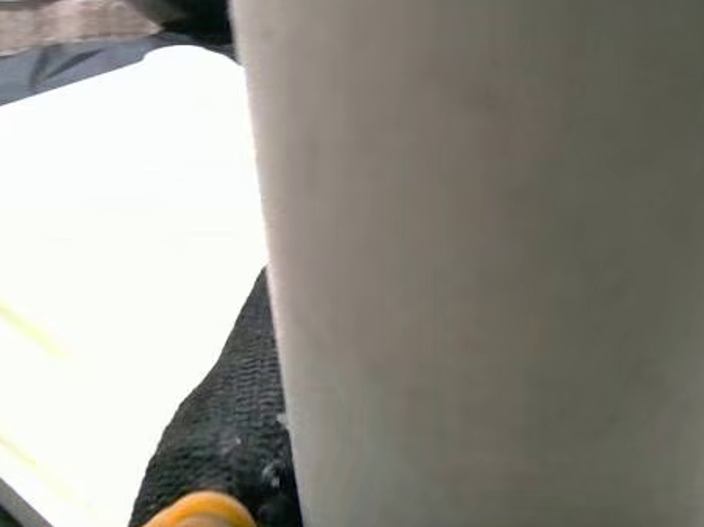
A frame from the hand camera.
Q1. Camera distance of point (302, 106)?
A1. roughly 5.2 cm

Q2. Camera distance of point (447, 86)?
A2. roughly 4.6 cm

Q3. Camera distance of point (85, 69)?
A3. roughly 51.6 cm

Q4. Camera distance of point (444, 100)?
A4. roughly 4.6 cm

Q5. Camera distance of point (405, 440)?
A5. roughly 6.4 cm

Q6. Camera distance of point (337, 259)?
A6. roughly 5.7 cm

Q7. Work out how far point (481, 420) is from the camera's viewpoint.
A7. roughly 6.0 cm

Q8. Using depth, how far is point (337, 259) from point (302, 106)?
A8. roughly 1.4 cm

